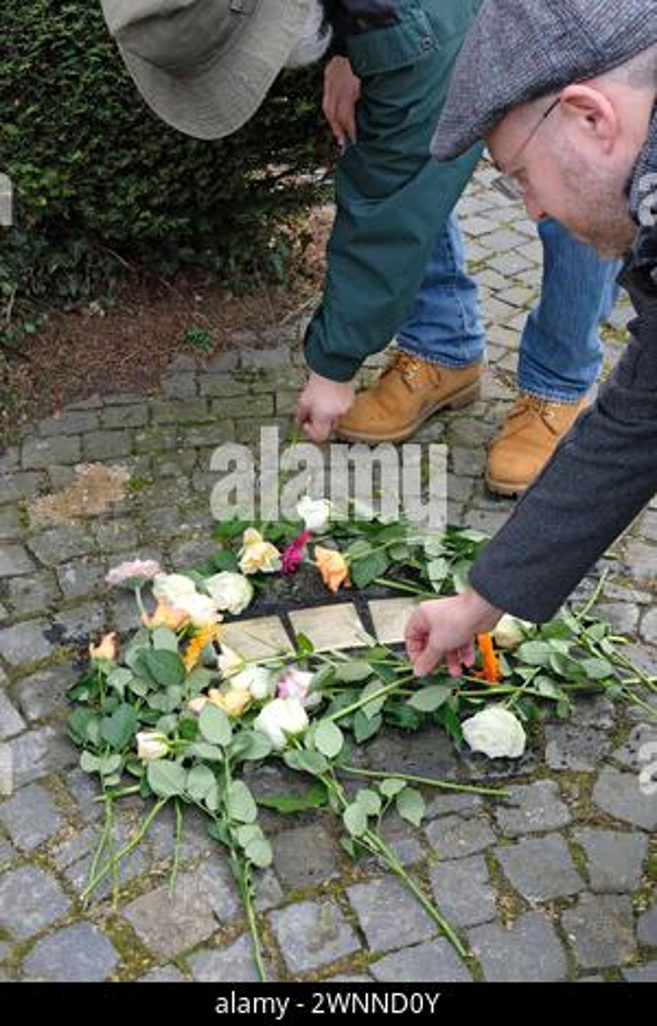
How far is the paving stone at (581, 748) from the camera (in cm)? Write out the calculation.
Edge pixels: (544, 748), (609, 748)
True size ≈ 14.1 cm
Apparent size = 609 − 544 = 65 px
Focal length ≈ 1300 px
Distance from the camera = focal length × true size / apparent size = 1300 × 14.1 / 65 = 282.0 cm
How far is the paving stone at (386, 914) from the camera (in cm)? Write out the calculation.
Edge pixels: (375, 878), (404, 947)
True size ≈ 14.0 cm
Apparent size = √((404 − 375)² + (947 − 878)²) = 75 px
Distance from the camera = focal length × true size / apparent size = 1300 × 14.0 / 75 = 242.7 cm
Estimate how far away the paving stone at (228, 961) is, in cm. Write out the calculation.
Edge pixels: (190, 964), (254, 964)
True size ≈ 11.7 cm
Apparent size = 254 − 190 = 64 px
Distance from the camera = focal length × true size / apparent size = 1300 × 11.7 / 64 = 237.7 cm
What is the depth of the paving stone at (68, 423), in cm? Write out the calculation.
Edge pixels: (37, 426), (99, 421)
True size ≈ 18.2 cm
Apparent size = √((99 − 37)² + (426 − 421)²) = 62 px
Distance from the camera = focal length × true size / apparent size = 1300 × 18.2 / 62 = 381.6 cm
